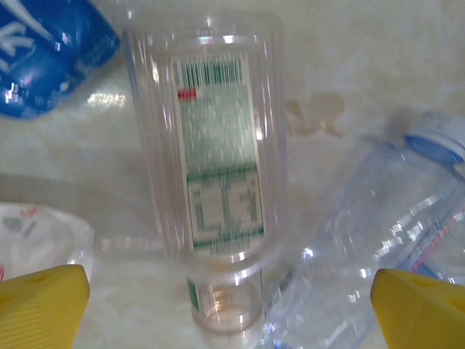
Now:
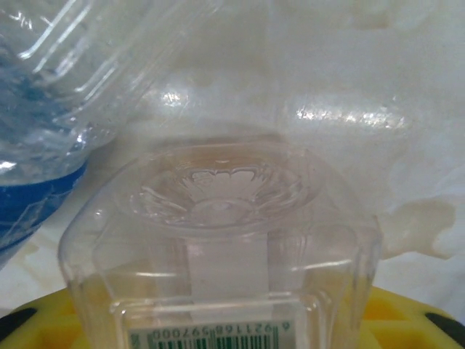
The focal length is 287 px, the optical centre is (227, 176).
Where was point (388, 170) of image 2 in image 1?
[303, 68]
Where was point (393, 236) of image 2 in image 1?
[308, 118]
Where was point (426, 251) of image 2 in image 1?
[329, 130]
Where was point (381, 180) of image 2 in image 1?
[299, 75]
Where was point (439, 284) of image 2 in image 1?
[338, 157]
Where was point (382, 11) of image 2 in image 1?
out of view
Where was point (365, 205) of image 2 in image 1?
[290, 92]
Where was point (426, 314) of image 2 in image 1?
on the gripper
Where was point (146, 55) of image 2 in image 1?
out of view
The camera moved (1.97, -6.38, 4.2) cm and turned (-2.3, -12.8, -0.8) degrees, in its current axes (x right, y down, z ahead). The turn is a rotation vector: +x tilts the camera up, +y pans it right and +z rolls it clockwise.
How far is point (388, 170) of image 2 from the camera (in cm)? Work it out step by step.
In image 1: (303, 68)
Lens distortion: small
With the camera's turn undone = (303, 68) rotated by (2.3, 12.8, 0.8) degrees = (381, 45)
Parallax in y = 45 - 170 = -125 px
Pixels from centre = 45 - 176 = -131 px
Depth = (focal length * move down - pixels from centre * move ahead) / parallax = (287 * (-6.38) - (-131) * 4.2) / (-125) = (-1831.06 - (-550.2)) / (-125) = -1280.86 / (-125) = 10.2 cm
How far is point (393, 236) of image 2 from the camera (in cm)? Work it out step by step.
In image 1: (308, 118)
Lens distortion: small
With the camera's turn undone = (308, 118) rotated by (2.3, 12.8, 0.8) degrees = (385, 101)
Parallax in y = 101 - 236 = -135 px
Pixels from centre = 101 - 176 = -75 px
Depth = (focal length * move down - pixels from centre * move ahead) / parallax = (287 * (-6.38) - (-75) * 4.2) / (-135) = (-1831.06 - (-315)) / (-135) = -1516.06 / (-135) = 11.2 cm
